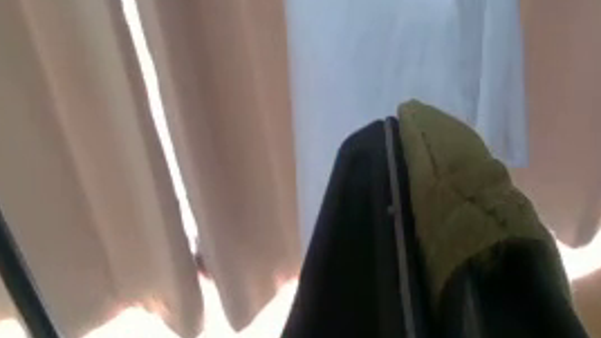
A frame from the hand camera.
Q: Based on this photo, what's the distance between pixel (70, 135) and pixel (191, 45)? (in cm)
A: 19.7 cm
Q: What's the distance from my viewpoint to pixel (254, 198)? (in cm)
A: 100.8 cm
Q: Pixel (149, 251): more than 200 cm from the lens or not?
A: no
